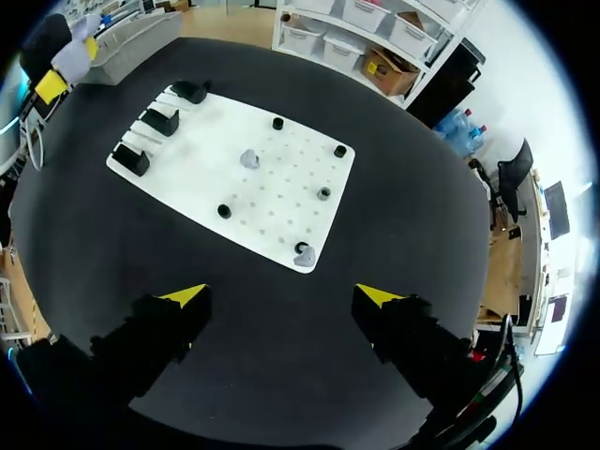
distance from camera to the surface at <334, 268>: 8 inches
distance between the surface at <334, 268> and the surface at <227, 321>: 5 inches
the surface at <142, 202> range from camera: 7 inches
